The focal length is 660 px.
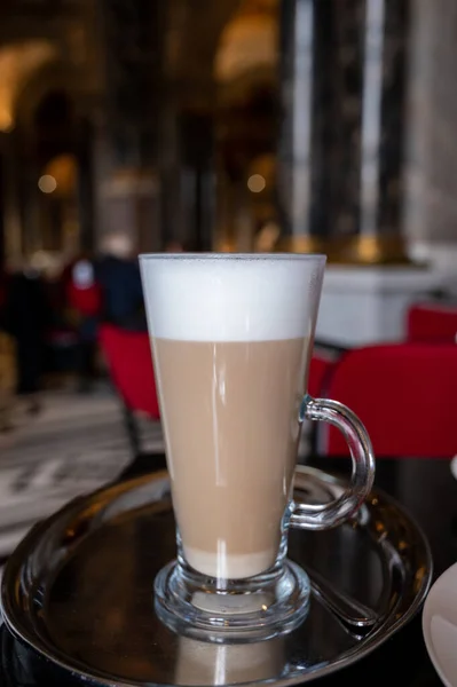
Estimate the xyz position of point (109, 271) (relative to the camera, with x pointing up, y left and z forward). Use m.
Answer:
(0.47, 0.79, 4.37)

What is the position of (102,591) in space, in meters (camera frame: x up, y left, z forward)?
(-0.16, 0.08, 0.44)

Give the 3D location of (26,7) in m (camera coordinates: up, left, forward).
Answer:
(4.32, 2.59, 8.48)

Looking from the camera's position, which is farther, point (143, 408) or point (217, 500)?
point (143, 408)

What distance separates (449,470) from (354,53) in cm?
308

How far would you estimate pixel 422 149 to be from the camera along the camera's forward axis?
133 inches

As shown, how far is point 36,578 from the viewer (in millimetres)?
457

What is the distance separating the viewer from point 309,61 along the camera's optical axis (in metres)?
3.52

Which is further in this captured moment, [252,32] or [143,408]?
[252,32]

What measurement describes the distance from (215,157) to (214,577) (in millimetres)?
8692

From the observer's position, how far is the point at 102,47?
784 cm

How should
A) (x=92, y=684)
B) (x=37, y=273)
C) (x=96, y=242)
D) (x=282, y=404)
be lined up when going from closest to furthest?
(x=92, y=684) → (x=282, y=404) → (x=37, y=273) → (x=96, y=242)

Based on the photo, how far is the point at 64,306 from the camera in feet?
17.5

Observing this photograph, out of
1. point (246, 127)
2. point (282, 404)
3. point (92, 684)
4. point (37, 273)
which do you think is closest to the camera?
point (92, 684)

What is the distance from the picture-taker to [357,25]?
324 centimetres

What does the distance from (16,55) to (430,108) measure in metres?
8.22

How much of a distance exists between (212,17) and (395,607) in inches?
329

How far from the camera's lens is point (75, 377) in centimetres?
511

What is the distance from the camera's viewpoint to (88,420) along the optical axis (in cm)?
365

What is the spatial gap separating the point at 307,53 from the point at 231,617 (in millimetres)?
3587

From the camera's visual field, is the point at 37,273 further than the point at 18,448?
Yes

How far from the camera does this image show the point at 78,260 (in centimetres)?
498

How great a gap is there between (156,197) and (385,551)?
7.52 meters
